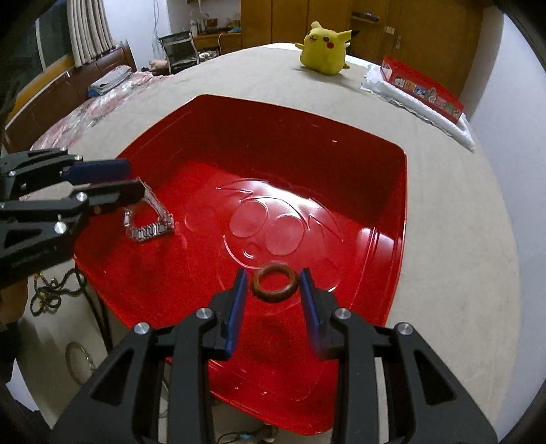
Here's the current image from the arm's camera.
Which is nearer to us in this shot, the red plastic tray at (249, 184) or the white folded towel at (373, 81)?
The red plastic tray.
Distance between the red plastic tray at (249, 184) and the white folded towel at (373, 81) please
Approx. 46.3 centimeters.
